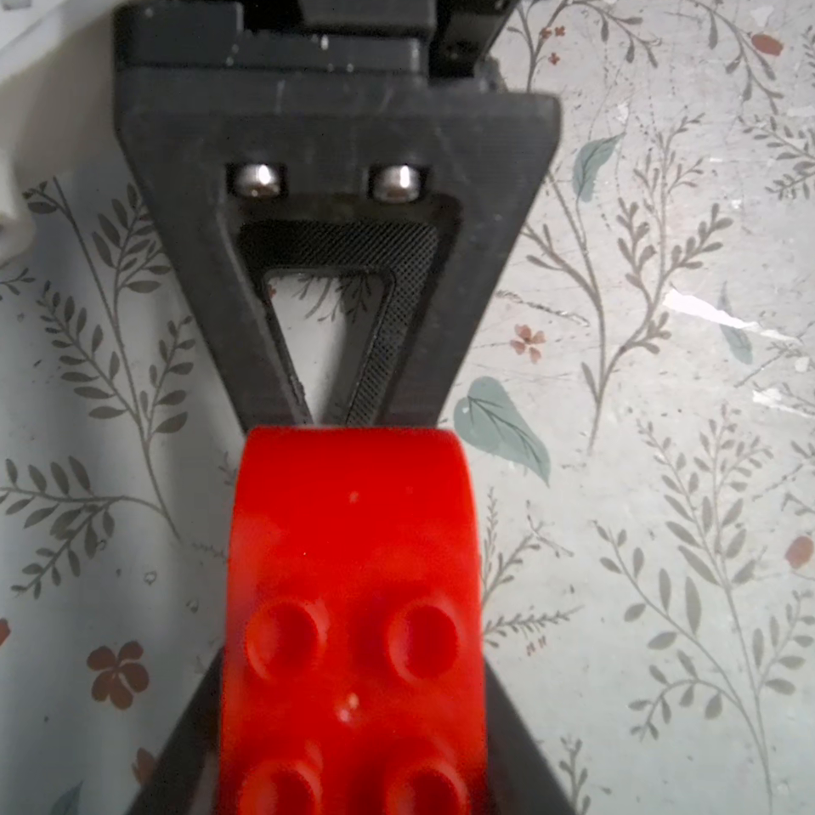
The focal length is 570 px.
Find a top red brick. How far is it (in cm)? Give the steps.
Pixel: (352, 631)
Opposite edges: (226, 642), (482, 642)
Size in the image = 482 - 226 = 256 px
Physical size ≈ 3.1 cm
Distance from the camera = focal length × physical size / size in the image = 570 × 3.1 / 256 = 6.9 cm
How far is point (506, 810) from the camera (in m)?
0.063
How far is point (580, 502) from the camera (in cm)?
16.7
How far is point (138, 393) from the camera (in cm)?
17.5
